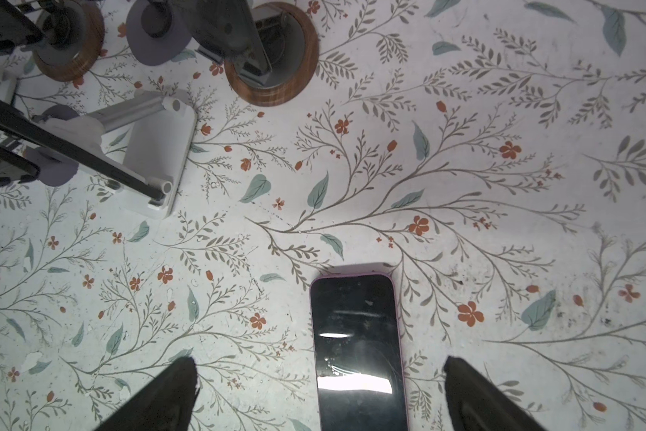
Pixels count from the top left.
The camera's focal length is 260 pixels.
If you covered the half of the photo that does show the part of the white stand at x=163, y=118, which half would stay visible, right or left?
Right
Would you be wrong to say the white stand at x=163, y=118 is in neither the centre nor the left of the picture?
Yes
